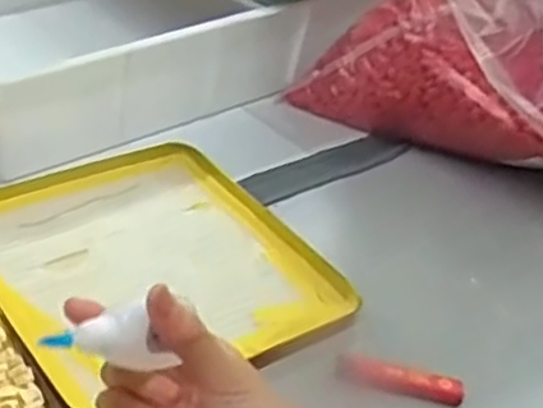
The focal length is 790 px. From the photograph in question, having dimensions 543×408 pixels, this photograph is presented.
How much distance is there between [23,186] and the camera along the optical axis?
64.5 centimetres

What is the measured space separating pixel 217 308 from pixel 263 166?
0.794ft

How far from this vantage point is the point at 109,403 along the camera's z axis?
375 millimetres

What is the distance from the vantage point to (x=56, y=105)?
0.63 m

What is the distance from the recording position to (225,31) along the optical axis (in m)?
0.73

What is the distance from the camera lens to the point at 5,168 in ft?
2.07

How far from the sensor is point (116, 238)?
0.61 meters

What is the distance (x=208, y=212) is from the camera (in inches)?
25.88

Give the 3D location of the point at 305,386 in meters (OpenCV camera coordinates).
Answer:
(0.020, 0.122, 0.540)

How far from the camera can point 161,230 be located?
0.63 meters

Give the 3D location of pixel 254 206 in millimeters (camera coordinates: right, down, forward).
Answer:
(-17, 3, 659)

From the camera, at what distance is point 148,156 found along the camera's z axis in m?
0.70

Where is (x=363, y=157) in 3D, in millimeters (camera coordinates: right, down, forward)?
(76, -39, 770)
